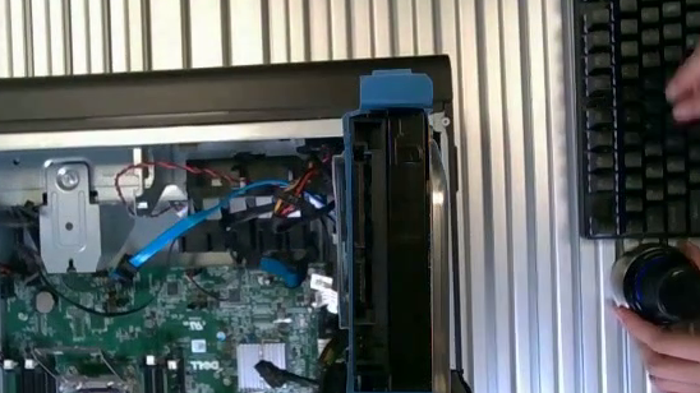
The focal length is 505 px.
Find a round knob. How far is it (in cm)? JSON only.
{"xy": [664, 282], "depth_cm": 41.8}
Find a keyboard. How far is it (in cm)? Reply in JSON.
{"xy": [645, 50], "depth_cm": 43.6}
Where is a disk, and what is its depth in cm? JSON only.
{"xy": [389, 254], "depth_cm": 11.9}
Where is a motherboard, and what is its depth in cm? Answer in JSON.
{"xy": [199, 356], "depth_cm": 46.9}
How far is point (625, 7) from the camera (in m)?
0.431
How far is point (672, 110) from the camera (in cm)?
42.4
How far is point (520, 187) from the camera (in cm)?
47.4
